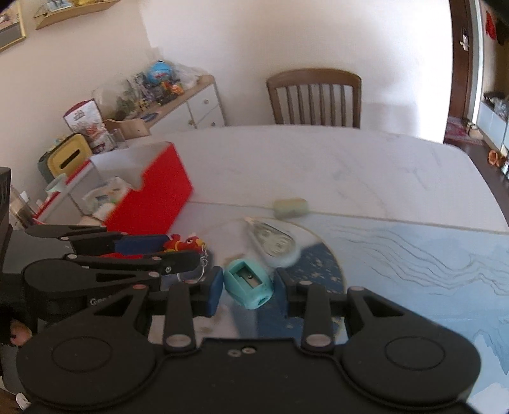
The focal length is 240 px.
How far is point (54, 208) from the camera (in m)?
0.39
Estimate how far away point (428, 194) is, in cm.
31.9
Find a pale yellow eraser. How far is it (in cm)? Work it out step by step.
Location: (289, 207)
Endpoints: (273, 210), (308, 205)
Span in pixels = sqrt((308 - 273)^2 + (210 - 205)^2) = 35 px
Actual span: about 5.1 cm
Distance from the camera = focal length * actual span / span in pixels = 240 * 5.1 / 35 = 35.0 cm
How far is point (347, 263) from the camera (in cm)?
27.7
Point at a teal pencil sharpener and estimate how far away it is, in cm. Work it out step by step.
Location: (248, 283)
Endpoints: (232, 297), (263, 268)
Span in pixels = sqrt((263 - 232)^2 + (297 - 268)^2) = 42 px
Actual span: about 2.5 cm
Distance from the camera = focal length * actual span / span in pixels = 240 * 2.5 / 42 = 14.3 cm
